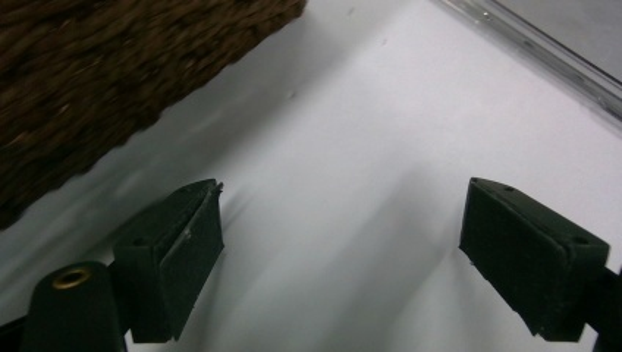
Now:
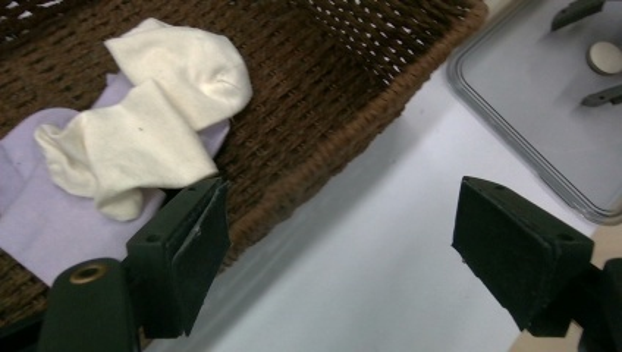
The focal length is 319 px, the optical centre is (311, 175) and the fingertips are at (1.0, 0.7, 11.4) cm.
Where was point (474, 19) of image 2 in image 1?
out of view
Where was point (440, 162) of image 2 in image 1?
[395, 93]
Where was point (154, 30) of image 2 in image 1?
out of view
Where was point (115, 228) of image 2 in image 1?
out of view
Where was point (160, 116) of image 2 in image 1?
out of view
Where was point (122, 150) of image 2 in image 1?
out of view
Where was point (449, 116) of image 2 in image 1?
[405, 18]
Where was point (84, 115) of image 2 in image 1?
out of view
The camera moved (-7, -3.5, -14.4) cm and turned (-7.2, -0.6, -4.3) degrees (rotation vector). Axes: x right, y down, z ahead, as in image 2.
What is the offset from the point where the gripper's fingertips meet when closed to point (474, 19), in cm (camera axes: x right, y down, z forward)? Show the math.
Match in image 1: out of view, so can't triangulate
Estimated depth ≈ 15.8 cm
Right of the camera = (x - centre x) × depth / focal length = (474 - 311) × 15.8 / 319 = 8.1 cm
Down from the camera = (y - centre y) × depth / focal length = (19 - 175) × 15.8 / 319 = -7.7 cm
From the fingertips = (right, down, depth) - fingertips = (8.1, -7.7, 15.8) - (1.0, 0.7, 11.4) = (7.1, -8.4, 4.4) cm
Would closing now pinch that exact spot? no
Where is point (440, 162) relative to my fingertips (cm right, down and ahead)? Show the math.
Match in image 1: (395, 93)
Lens distortion: small
Without the rotation = (395, 93) rotated by (7.2, 0.6, 4.3) degrees = (410, 55)
Parallax in y = 55 - 162 = -107 px
Pixels from centre = 55 - 175 = -120 px
Depth = (focal length × move down - pixels from centre × move ahead) / parallax = (319 × (-3.5) - (-120) × (-14.4)) / (-107) = (-1116.5 - 1728) / (-107) = -2844.5 / (-107) = 26.6 cm
Right of the camera = (x - centre x) × depth / focal length = (440 - 311) × 26.6 / 319 = 10.8 cm
Down from the camera = (y - centre y) × depth / focal length = (162 - 175) × 26.6 / 319 = -1.1 cm
From the fingertips = (right, down, depth) - fingertips = (10.8, -1.1, 26.6) - (1.0, 0.7, 11.4) = (9.8, -1.8, 15.2) cm
Would closing now pinch that exact spot? no
